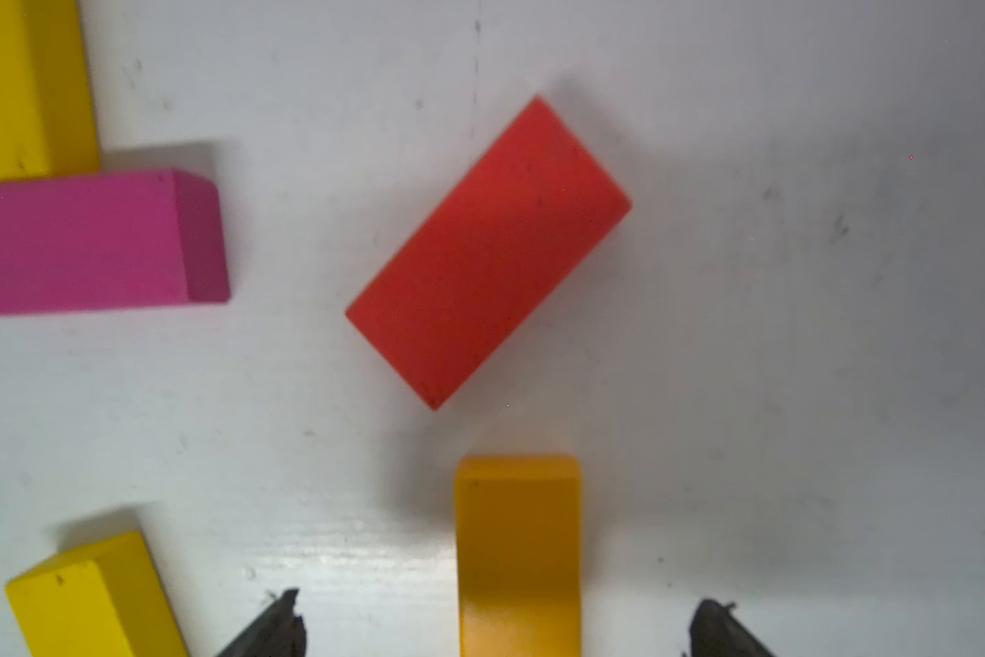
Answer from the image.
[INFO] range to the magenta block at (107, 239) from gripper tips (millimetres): 120
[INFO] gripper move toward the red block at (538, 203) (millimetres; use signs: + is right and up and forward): 7, 73, 37
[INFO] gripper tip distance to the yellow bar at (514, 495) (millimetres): 25
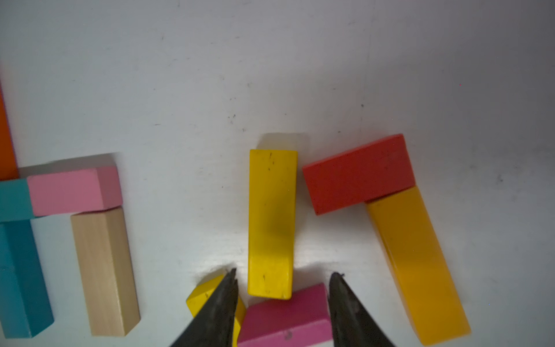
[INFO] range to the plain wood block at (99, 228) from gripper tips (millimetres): 142
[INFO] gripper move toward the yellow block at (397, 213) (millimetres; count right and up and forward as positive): 66, 16, 32
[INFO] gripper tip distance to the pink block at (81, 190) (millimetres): 155
